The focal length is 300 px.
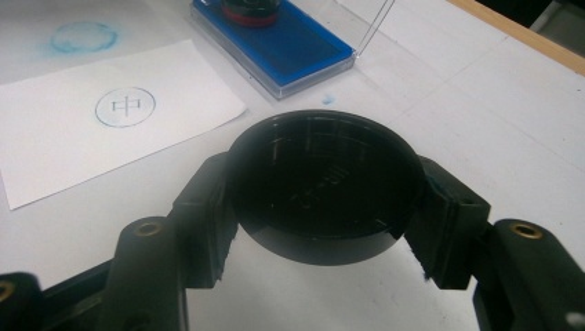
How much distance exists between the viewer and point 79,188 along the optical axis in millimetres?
172

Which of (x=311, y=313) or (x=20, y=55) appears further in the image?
(x=20, y=55)

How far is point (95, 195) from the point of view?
0.171 meters

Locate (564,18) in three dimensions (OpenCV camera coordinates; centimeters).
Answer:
(112.2, -60.4, 123.0)

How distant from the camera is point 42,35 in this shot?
0.796 ft

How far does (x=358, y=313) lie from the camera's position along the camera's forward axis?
152mm

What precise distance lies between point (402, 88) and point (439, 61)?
7.0 centimetres

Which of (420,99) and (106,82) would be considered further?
(420,99)

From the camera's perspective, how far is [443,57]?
0.997ft

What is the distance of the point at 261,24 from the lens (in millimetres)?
262

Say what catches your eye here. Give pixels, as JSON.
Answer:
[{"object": "cap", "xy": [324, 186]}]

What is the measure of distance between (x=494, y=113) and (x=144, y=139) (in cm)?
28.5

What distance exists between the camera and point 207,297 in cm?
14.8

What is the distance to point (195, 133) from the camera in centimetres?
20.5

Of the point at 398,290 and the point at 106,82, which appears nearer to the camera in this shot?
the point at 398,290

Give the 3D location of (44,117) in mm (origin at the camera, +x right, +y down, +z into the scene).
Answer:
(-163, -31, 196)

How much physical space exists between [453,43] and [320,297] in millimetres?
307

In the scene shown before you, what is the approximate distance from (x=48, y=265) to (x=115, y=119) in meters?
0.099
